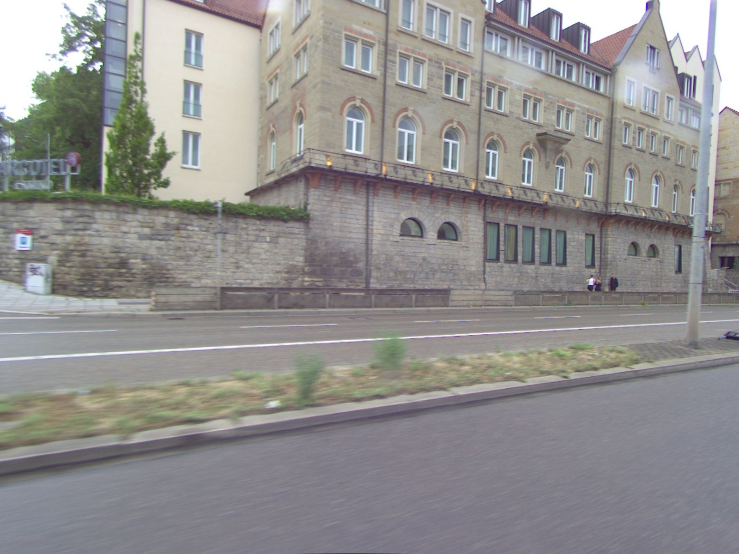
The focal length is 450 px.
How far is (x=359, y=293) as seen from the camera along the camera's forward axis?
1886cm

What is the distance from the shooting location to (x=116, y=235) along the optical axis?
17.6 meters

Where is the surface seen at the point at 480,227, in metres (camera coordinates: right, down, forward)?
(6.68, -2.86, 27.65)

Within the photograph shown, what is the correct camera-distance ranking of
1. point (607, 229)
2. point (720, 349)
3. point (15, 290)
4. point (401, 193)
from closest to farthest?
point (720, 349) → point (15, 290) → point (401, 193) → point (607, 229)

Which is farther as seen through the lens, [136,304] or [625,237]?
[625,237]

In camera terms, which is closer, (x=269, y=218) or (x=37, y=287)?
(x=37, y=287)

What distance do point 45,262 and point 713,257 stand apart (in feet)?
208

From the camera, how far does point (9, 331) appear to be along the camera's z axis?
9584 mm

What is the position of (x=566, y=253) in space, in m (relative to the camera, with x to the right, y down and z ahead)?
(13.70, -1.54, 32.01)

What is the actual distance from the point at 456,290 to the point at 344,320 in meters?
9.08

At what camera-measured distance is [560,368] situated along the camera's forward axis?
271 inches

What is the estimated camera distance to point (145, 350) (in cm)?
785

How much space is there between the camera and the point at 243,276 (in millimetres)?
20248

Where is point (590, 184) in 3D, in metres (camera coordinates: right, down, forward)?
(16.06, -6.49, 33.67)

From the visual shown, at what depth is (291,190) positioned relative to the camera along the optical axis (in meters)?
23.1

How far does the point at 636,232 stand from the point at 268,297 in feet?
101

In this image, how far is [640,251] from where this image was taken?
35.7 metres

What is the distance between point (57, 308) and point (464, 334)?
39.7 ft

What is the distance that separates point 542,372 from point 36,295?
16881mm

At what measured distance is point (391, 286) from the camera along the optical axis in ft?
64.6

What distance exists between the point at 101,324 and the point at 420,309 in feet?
39.4

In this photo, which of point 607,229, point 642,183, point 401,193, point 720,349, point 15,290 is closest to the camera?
point 720,349

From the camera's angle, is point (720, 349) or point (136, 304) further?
point (136, 304)
